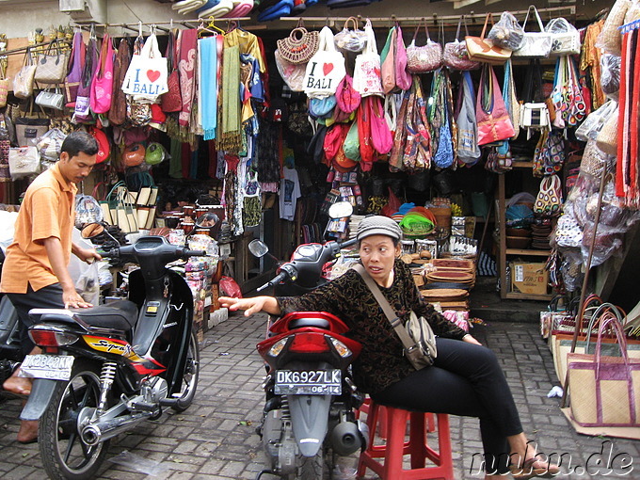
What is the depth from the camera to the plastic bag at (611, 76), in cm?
426.0
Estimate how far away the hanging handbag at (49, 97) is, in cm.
734.4
